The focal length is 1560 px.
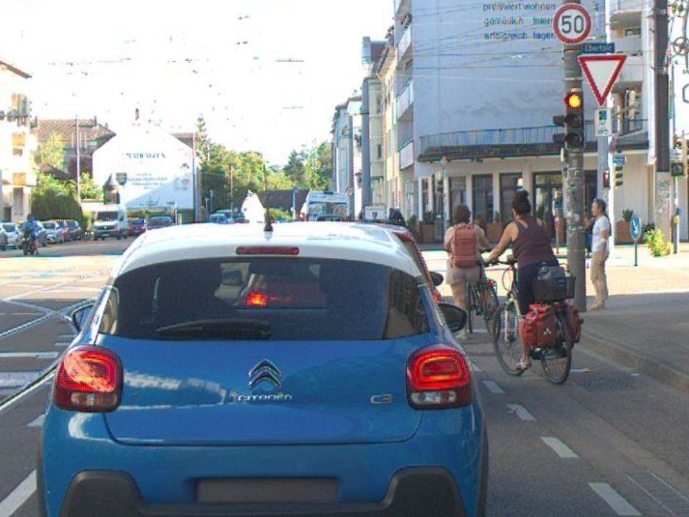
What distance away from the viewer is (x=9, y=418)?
1204 cm

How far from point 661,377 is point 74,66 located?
96.3 feet

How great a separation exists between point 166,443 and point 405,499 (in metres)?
0.86

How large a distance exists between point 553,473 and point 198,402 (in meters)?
4.29

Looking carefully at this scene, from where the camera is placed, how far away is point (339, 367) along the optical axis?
561 cm

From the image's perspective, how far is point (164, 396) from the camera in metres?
5.62

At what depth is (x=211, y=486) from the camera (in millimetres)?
5545

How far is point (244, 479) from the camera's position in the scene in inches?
218

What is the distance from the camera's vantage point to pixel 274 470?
553cm

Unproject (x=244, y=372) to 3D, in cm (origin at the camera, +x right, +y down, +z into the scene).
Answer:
(-35, 39, 560)

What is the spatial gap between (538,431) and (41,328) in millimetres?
11549

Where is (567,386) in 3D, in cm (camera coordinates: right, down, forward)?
(210, 114, 1460)

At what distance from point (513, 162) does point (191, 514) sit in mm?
66352

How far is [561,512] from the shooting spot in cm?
827

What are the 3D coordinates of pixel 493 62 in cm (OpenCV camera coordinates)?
(710, -889, 7369)

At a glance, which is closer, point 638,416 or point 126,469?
point 126,469

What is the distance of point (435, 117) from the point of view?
73915 millimetres

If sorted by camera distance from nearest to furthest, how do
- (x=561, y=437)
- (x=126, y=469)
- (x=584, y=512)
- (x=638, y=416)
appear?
(x=126, y=469) → (x=584, y=512) → (x=561, y=437) → (x=638, y=416)

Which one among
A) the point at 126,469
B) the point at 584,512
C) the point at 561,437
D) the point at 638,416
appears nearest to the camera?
the point at 126,469

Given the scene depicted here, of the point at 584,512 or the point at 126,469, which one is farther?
the point at 584,512

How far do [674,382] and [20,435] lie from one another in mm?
6129

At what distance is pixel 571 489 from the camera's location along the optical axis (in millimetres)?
8938
